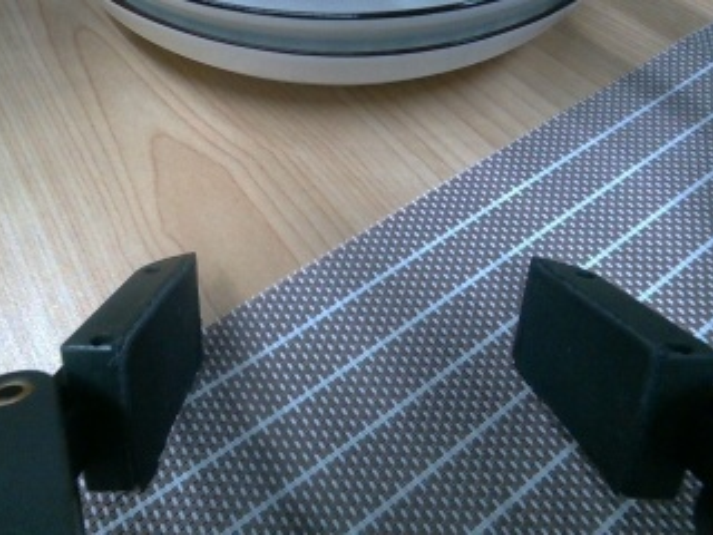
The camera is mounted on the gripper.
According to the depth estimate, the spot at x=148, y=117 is 13 cm from the camera.
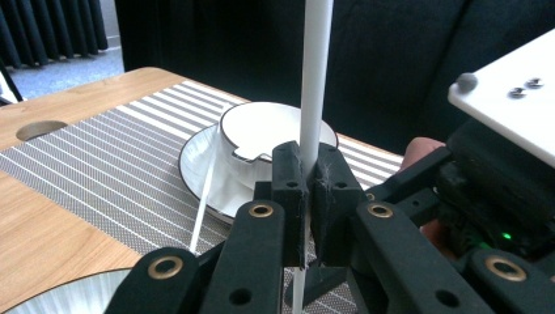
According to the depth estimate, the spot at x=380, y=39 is 106 cm from the camera.
